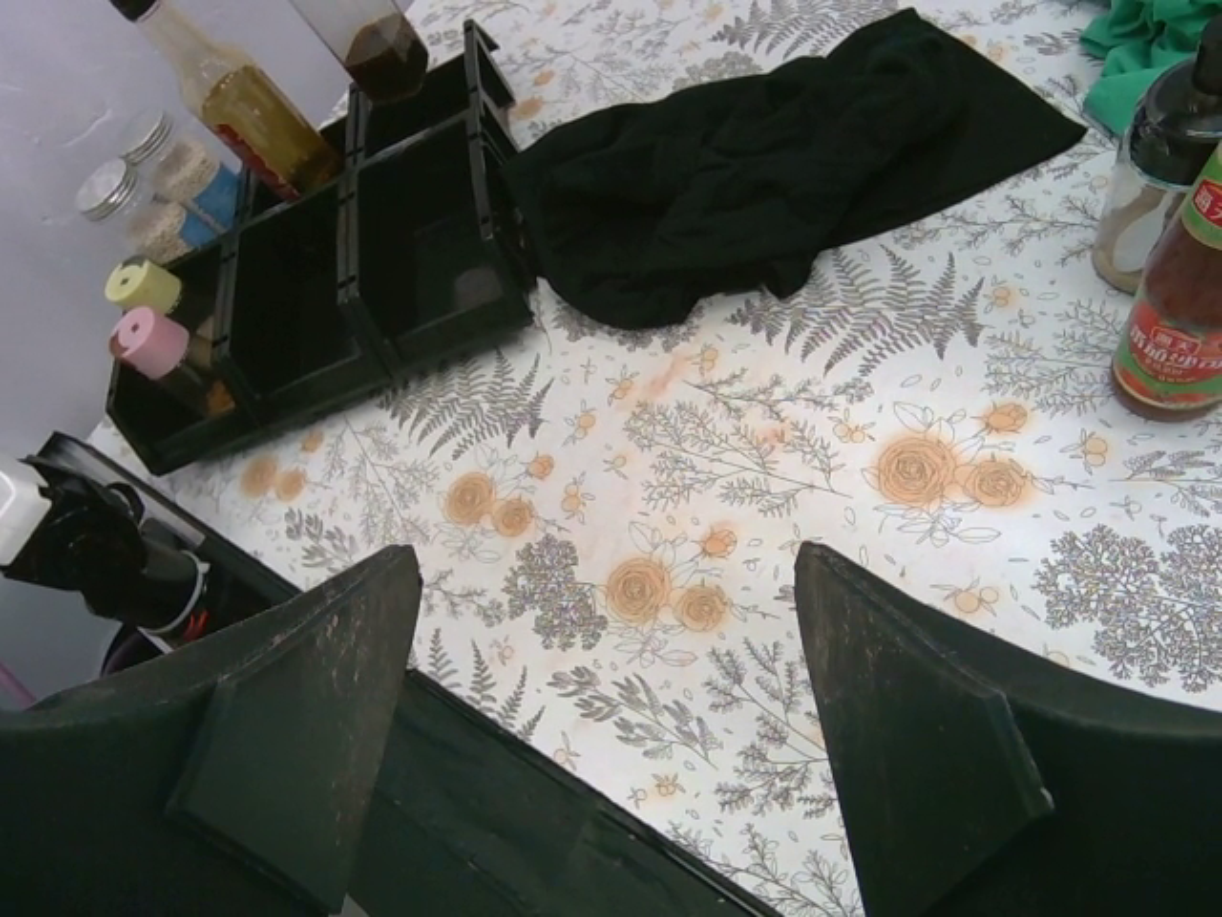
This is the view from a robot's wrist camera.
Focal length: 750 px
Operator: A caption banner slides in from one edge of the photo. From which edge, bottom or top, must it come to cover the bottle at [226, 90] before the yellow cap at [138, 281]?
[A] top
[B] bottom
Robot: A
Operator: If this photo were mirrored side-to-side, on which side of centre would the bottle at [226, 90] be: right or left?
[A] right
[B] left
Robot: A
Operator: If the photo is rotated 90 degrees clockwise, which ends up farther right: the bottle at [226, 90] or the yellow cap at [138, 281]?
[A] the yellow cap
[B] the bottle
Robot: B
